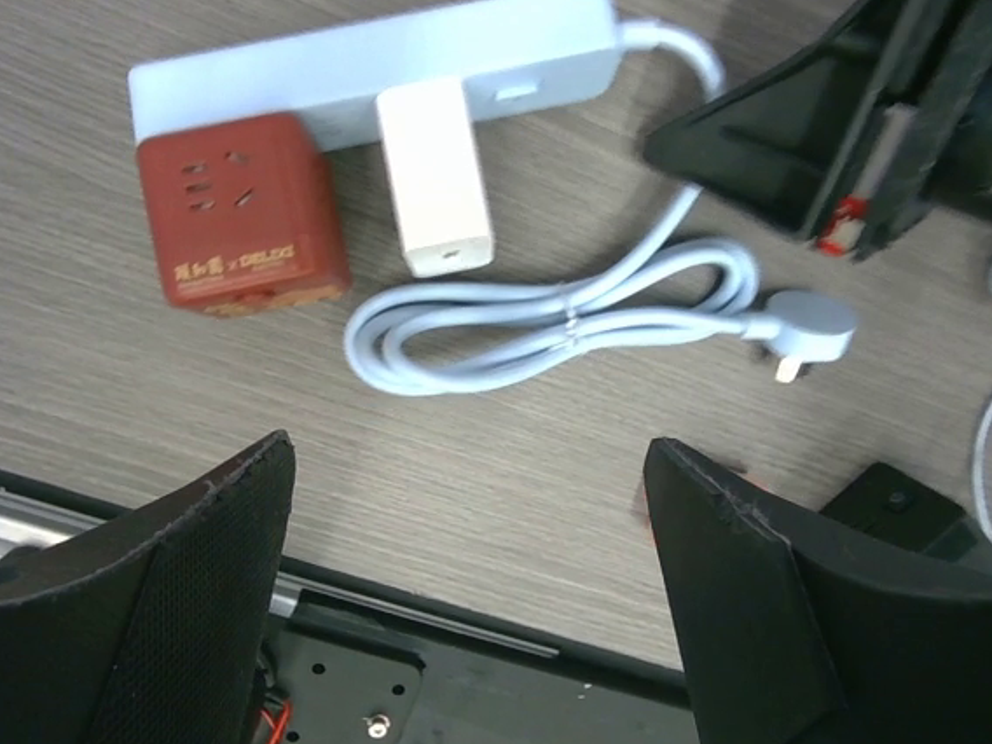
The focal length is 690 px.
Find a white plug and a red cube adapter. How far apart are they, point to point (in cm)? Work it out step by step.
White plug: at (437, 179), depth ≈ 23.0 cm
Red cube adapter: at (236, 231), depth ≈ 22.2 cm
Difference in the image plane ≈ 6.7 cm
Depth difference = 23.0 - 22.2 = 0.8 cm
Total distance = sqrt(difference in the image plane^2 + depth difference^2) = sqrt(6.7^2 + 0.8^2) = 6.7 cm
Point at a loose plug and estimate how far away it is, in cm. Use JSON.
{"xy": [804, 318], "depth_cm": 29.2}
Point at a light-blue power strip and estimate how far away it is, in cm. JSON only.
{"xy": [367, 82], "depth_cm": 23.1}
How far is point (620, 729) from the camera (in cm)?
35.9
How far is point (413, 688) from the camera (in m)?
0.339
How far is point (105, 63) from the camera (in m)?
0.265
